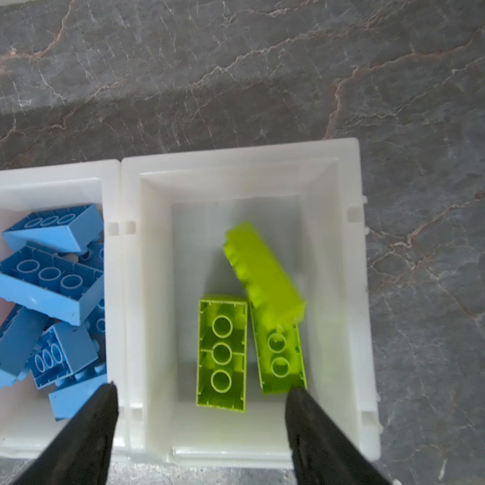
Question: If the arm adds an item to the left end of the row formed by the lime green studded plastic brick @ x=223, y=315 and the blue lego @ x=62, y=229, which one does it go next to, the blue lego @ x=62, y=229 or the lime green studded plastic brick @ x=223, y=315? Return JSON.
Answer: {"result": "the blue lego"}

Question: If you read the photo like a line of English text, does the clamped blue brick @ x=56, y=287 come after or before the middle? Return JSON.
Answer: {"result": "before"}

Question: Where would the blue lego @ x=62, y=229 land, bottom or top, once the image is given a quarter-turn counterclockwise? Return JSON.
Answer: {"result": "bottom"}

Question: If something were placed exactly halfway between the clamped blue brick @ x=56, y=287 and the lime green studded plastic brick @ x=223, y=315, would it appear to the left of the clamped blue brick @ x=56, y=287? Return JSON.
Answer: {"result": "no"}

